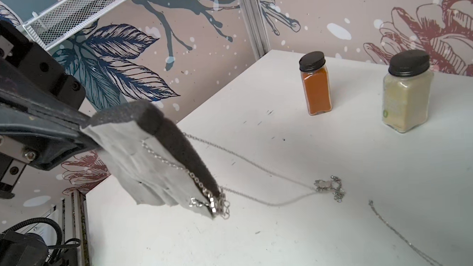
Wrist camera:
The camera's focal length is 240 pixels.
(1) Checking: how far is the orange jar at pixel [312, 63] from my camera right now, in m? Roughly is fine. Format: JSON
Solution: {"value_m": 0.42}
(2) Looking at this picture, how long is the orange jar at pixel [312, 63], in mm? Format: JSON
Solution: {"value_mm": 110}
